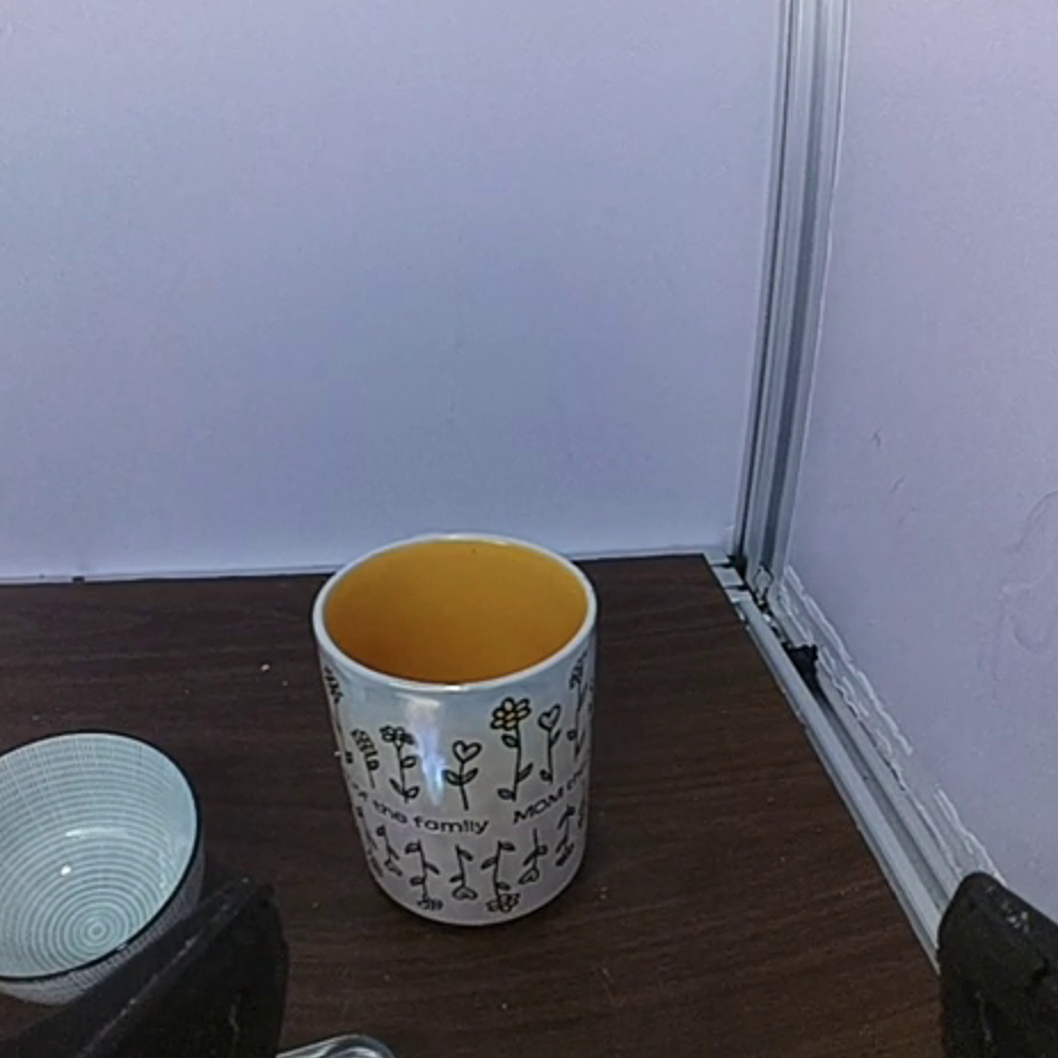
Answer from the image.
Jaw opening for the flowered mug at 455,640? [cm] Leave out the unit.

8.0

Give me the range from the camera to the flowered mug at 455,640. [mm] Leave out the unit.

277

